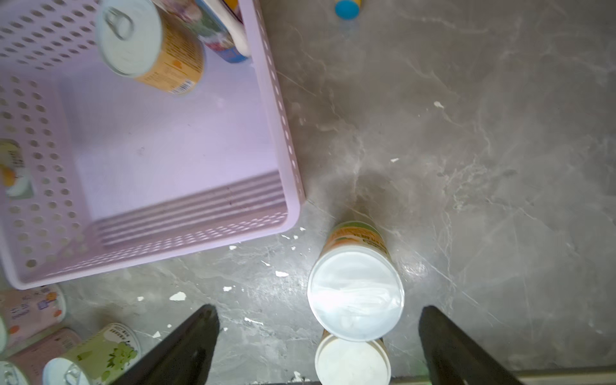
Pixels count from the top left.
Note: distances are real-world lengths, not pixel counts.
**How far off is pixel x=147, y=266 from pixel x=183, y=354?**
31.0 centimeters

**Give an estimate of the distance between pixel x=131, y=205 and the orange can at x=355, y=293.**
32.9 centimeters

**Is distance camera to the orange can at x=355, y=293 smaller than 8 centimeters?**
no

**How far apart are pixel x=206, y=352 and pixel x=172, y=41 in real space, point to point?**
26.1 centimeters

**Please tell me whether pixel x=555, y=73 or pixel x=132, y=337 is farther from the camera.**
pixel x=132, y=337

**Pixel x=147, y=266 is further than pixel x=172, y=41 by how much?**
9.4 centimeters

